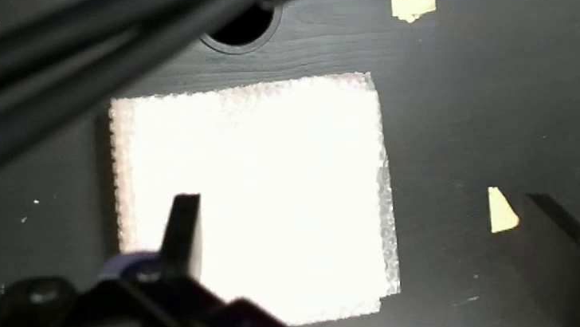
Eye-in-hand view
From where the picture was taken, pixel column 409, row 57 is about 576 mm away.
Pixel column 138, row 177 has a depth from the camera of 476 mm.
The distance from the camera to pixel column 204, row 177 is 499 mm.
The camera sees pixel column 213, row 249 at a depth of 512 mm.
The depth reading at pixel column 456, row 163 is 611 mm.
